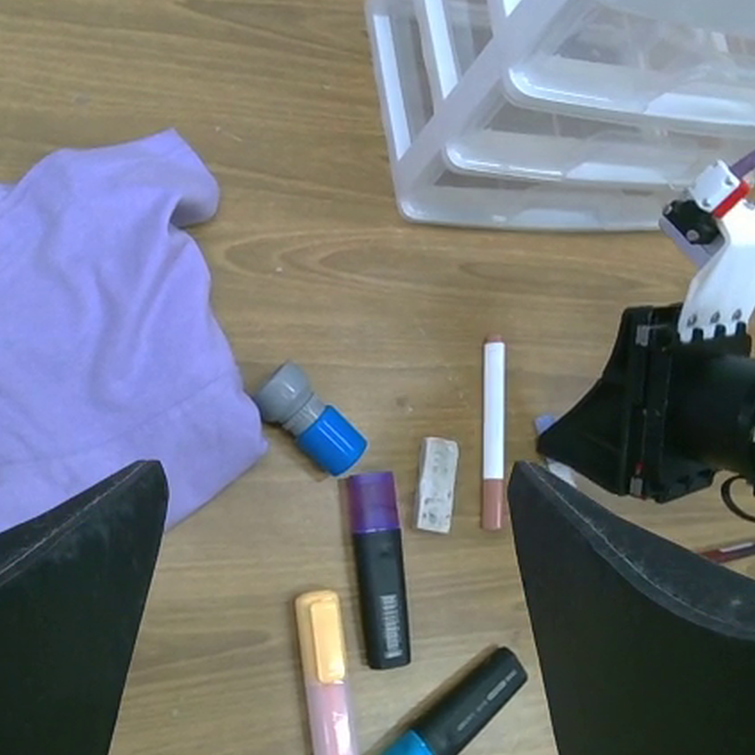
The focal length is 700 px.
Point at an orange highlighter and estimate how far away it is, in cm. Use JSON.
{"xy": [318, 607], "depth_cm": 36.1}
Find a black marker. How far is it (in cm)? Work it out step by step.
Pixel: (457, 718)
Opposite edges: (430, 709), (466, 746)
Size in the image = √((466 − 430)² + (746 − 709)²) = 52 px
Physical size ≈ 2.7 cm
Depth = focal length × physical size / size in the image = 700 × 2.7 / 52 = 36.3 cm
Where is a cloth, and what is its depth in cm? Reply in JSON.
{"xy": [41, 348], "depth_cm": 32.9}
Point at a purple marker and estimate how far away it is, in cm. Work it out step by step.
Pixel: (373, 518)
Opposite edges: (369, 473), (391, 666)
Size in the image = √((391 − 369)² + (666 − 473)²) = 194 px
Physical size ≈ 10.3 cm
Depth = focal length × physical size / size in the image = 700 × 10.3 / 194 = 37.2 cm
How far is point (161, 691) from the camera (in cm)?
34.3
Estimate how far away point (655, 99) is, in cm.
35.0
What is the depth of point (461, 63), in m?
0.389
